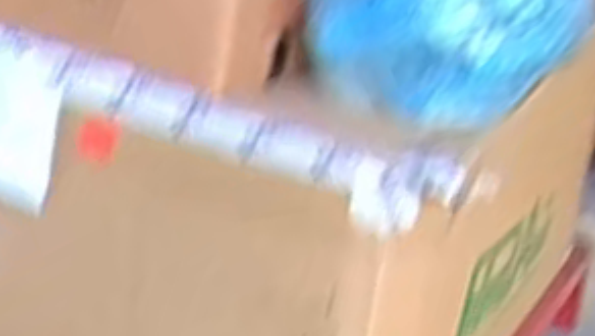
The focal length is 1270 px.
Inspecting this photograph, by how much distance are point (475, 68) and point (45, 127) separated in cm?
51.1

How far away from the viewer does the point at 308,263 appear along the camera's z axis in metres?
1.41

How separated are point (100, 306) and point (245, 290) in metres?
0.21

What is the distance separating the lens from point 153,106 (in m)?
1.45

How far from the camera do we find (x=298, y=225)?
1.39m

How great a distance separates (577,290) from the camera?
233.9cm

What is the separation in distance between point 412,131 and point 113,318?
44.0cm

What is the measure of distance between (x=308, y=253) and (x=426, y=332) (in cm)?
22.6

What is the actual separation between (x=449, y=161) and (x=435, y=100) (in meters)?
0.12

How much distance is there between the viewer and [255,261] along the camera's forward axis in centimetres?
144.1

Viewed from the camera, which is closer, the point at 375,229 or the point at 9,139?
the point at 375,229

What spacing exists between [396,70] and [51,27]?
410 mm

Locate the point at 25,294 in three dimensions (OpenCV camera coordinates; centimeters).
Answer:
(-33.8, 15.7, 160.8)

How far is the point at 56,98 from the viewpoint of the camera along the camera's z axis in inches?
58.99

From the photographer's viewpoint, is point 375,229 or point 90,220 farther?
point 90,220

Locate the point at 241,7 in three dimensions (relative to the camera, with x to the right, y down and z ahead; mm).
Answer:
(-61, -177, 1402)

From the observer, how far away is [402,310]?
146.4 cm

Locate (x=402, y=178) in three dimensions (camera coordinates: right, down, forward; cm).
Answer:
(11.2, 1.1, 134.9)

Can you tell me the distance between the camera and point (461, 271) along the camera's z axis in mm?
1541

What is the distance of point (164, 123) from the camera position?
4.719 ft
